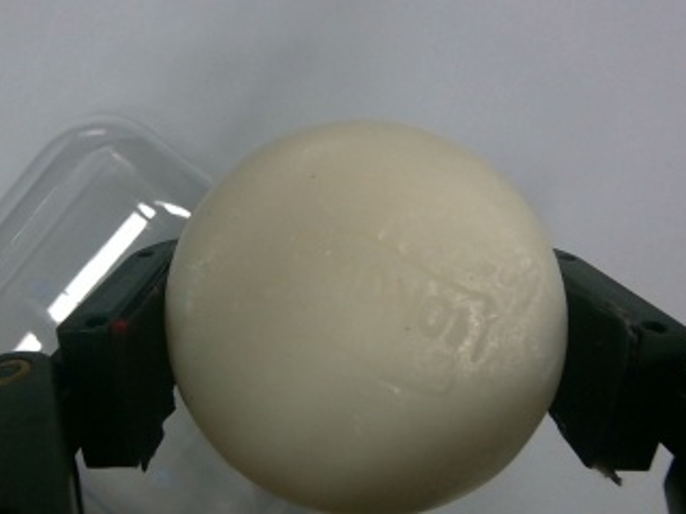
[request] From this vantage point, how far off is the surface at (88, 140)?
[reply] 140 millimetres
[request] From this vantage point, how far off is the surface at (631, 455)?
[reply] 74 millimetres
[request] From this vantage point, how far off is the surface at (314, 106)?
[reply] 143 millimetres
